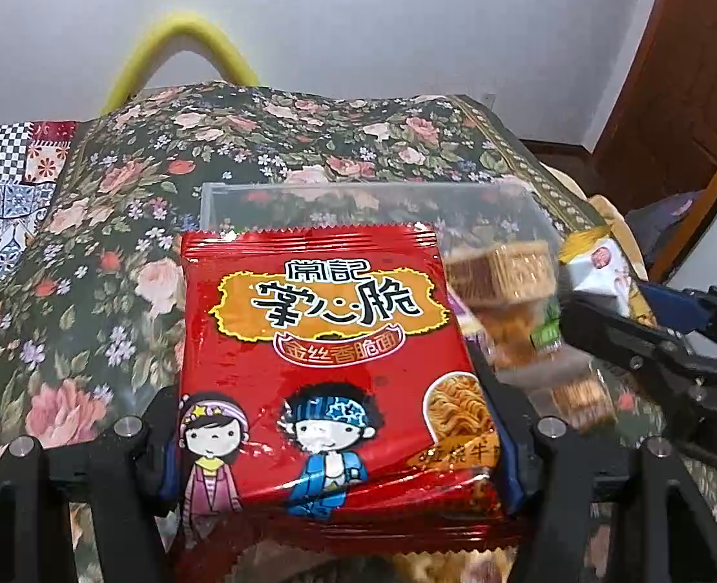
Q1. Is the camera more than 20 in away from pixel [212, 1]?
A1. Yes.

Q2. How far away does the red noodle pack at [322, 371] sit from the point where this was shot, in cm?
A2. 9.0 cm.

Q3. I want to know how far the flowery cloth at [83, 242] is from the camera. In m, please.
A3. 0.281 m.

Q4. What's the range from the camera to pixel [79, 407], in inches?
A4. 8.0 in.

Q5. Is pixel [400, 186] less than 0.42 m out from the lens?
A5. Yes.

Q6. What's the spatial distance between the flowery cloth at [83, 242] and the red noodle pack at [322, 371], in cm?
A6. 30.2 cm.

